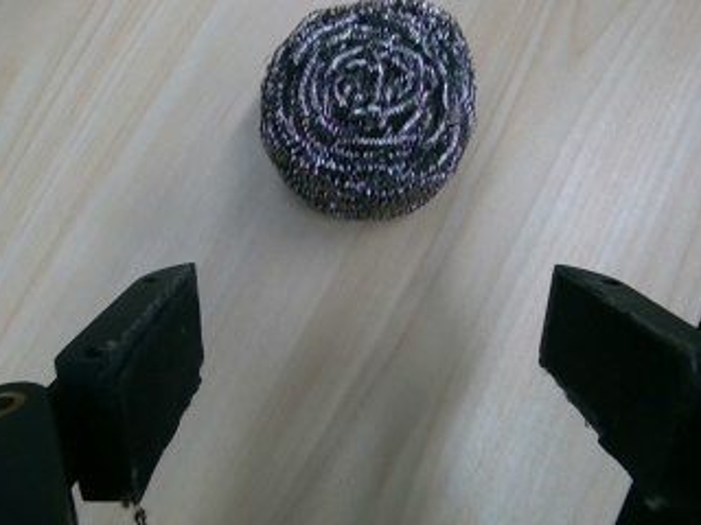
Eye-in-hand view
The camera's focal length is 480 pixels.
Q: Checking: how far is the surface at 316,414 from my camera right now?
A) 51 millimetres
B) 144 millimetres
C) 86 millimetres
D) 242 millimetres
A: B
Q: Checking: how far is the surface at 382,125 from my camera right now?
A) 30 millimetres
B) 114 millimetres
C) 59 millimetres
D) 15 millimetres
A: B
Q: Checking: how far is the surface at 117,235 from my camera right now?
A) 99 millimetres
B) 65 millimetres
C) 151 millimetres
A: C
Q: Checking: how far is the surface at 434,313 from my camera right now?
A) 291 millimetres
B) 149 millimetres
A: B
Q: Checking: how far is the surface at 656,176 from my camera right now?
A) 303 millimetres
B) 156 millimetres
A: B
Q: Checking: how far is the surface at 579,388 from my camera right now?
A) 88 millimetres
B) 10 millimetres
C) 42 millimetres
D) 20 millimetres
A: A
